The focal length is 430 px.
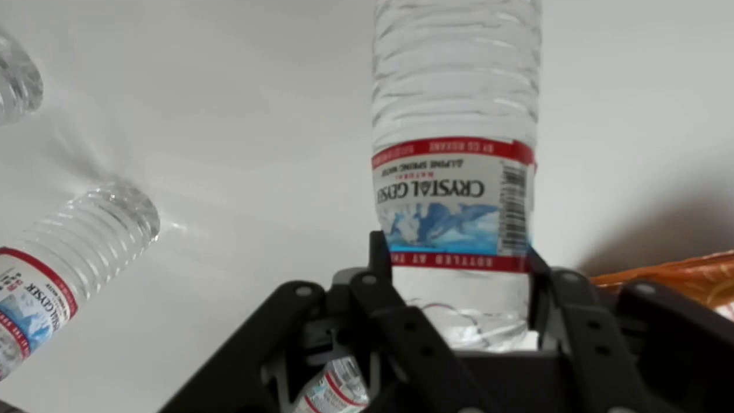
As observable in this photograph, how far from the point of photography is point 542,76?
0.838 feet

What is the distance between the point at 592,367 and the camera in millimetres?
81

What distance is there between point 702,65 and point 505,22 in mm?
170

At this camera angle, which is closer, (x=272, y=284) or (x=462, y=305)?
(x=462, y=305)

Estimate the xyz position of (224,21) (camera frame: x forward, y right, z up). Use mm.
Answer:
(271, -90, 117)

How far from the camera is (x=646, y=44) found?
23.9 centimetres

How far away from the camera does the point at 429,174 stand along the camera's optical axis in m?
0.14

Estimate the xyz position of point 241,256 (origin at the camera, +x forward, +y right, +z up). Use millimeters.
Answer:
(369, -109, -44)

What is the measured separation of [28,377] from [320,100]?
0.56 meters

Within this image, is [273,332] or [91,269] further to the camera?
[91,269]

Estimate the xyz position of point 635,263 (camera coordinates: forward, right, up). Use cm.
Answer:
(30.2, 19.1, -4.0)

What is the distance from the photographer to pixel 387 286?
0.399ft

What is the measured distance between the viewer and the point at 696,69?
0.24 m

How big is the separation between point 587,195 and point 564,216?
0.02 meters

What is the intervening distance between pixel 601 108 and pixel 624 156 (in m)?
0.04

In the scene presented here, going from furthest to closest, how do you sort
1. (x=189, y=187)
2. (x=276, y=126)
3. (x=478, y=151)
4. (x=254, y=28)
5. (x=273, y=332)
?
(x=189, y=187), (x=276, y=126), (x=254, y=28), (x=478, y=151), (x=273, y=332)

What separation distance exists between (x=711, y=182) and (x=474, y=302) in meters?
0.23

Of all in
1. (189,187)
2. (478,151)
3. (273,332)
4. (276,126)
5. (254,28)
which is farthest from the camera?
(189,187)

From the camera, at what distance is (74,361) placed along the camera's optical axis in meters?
0.51

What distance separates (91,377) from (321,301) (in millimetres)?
546

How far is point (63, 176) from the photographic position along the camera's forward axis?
36.2 centimetres

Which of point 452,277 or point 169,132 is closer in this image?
point 452,277

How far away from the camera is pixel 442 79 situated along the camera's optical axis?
5.73 inches
